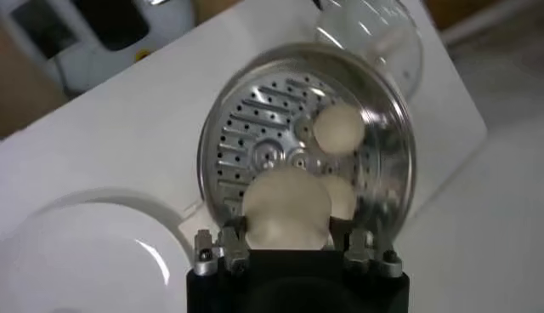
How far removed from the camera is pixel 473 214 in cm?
55.4

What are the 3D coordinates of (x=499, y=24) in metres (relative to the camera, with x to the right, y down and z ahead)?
(0.817, -0.486, 1.007)

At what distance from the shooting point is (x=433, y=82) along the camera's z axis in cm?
67.9

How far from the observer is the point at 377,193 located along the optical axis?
41.5cm

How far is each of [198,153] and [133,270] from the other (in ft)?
0.92

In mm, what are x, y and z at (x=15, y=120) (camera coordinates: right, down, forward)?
(-951, -137, 1012)

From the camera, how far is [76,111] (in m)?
0.45

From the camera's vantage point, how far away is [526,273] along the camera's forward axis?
40.5 centimetres

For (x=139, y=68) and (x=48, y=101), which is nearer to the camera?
(x=139, y=68)

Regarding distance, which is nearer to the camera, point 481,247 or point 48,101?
point 481,247

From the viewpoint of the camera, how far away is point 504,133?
2.350ft

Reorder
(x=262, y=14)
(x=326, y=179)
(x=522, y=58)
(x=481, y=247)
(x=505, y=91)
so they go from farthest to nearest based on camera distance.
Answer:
(x=522, y=58), (x=505, y=91), (x=262, y=14), (x=481, y=247), (x=326, y=179)

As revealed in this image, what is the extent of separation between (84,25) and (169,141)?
70.8cm

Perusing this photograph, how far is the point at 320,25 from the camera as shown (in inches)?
23.28

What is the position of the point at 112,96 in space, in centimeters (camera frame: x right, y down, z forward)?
(-27.5, -10.3, 46.7)

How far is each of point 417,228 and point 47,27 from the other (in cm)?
122.6

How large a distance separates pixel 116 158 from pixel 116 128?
5.2 cm

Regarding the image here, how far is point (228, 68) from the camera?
0.53m

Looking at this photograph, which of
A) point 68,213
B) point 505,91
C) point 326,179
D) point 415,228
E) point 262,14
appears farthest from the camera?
point 505,91

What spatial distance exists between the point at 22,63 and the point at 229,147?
3.574ft

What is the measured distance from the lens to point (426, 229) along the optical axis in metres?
0.60

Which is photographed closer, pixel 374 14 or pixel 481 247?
pixel 481 247

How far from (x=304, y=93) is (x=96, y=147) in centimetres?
35.1
